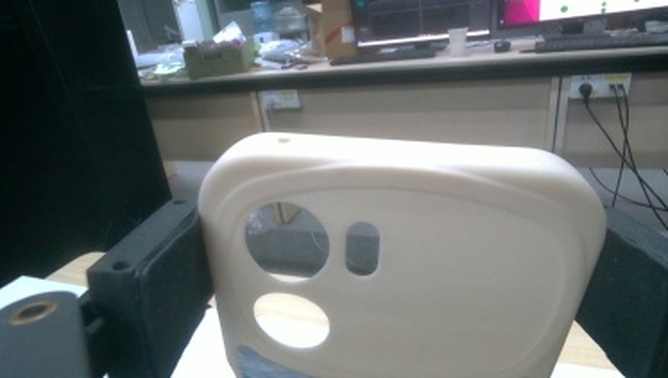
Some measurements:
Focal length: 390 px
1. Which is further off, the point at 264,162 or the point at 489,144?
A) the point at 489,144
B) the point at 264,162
A
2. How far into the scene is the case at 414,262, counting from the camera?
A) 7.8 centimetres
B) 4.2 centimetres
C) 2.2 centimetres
A
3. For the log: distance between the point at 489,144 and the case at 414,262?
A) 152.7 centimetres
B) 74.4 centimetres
A
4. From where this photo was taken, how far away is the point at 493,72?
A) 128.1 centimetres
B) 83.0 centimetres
A
